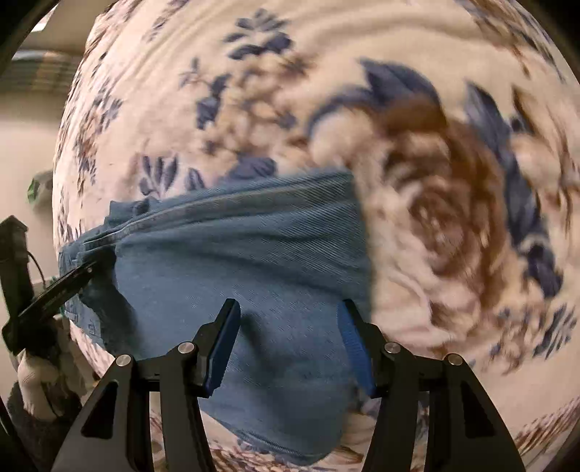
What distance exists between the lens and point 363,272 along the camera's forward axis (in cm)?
12.4

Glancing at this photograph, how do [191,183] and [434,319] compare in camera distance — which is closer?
[434,319]

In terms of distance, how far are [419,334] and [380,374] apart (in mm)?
80

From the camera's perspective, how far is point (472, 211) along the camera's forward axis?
10.2 centimetres

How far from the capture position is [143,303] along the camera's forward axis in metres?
0.172

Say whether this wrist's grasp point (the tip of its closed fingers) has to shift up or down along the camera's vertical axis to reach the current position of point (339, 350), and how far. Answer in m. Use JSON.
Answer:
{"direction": "down", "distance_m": 0.027}

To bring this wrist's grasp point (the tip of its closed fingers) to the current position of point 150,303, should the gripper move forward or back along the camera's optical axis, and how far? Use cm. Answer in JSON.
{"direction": "forward", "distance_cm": 3.8}

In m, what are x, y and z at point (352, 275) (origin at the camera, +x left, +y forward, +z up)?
(-0.036, 0.123, -0.016)

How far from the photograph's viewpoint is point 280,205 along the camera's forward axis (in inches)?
4.92

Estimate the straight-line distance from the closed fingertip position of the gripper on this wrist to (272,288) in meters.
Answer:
0.016

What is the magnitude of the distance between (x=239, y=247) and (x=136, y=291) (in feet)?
0.417

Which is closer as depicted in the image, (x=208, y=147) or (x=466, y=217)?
(x=466, y=217)

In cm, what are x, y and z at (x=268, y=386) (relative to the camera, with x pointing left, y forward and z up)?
(1.5, 14.3, -10.4)

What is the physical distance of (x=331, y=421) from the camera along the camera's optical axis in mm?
138

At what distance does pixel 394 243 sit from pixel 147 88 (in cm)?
32.4

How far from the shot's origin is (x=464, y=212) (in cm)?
10.4

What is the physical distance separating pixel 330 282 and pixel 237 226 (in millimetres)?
64

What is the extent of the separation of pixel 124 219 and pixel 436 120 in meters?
0.275

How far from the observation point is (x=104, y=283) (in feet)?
0.628

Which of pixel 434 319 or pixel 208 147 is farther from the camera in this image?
pixel 208 147

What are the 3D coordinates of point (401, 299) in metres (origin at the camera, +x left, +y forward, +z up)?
(-0.072, 0.126, -0.034)

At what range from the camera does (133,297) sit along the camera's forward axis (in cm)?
17.7

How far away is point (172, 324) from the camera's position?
0.524 feet

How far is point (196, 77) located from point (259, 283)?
0.205 metres

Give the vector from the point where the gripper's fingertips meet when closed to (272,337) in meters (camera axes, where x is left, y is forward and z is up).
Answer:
(0.011, 0.005, -0.022)
